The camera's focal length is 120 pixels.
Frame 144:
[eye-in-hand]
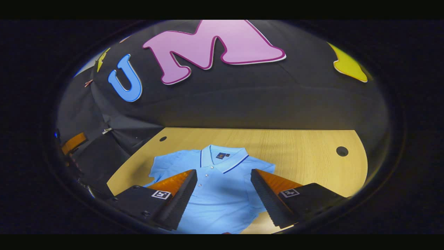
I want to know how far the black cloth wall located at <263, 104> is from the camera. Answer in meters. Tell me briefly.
Looks like 0.348 m.

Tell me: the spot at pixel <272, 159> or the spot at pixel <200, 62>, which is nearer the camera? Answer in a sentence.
The spot at pixel <200, 62> is closer.

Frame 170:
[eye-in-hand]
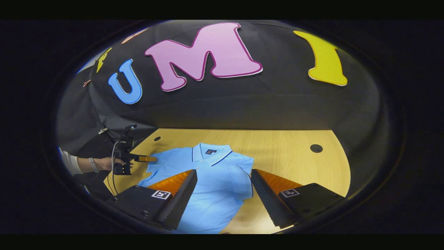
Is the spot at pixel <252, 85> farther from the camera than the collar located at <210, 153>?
no

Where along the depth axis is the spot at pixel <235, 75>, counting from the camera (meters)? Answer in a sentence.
Its depth is about 0.337 m.

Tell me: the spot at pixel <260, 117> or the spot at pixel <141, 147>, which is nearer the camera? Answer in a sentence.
It looks like the spot at pixel <260, 117> is nearer.

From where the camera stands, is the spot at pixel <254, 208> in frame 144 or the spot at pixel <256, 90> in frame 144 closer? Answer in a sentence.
The spot at pixel <254, 208> in frame 144 is closer.

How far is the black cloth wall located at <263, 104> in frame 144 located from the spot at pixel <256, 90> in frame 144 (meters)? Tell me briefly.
Best guess: 0.066 m.

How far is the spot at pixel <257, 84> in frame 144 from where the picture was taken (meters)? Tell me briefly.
Maybe 0.293 m.

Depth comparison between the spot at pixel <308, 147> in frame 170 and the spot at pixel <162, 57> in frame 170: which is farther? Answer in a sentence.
It's the spot at pixel <308, 147> in frame 170.

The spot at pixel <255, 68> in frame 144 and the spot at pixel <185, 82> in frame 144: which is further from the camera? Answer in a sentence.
The spot at pixel <185, 82> in frame 144 is further away.

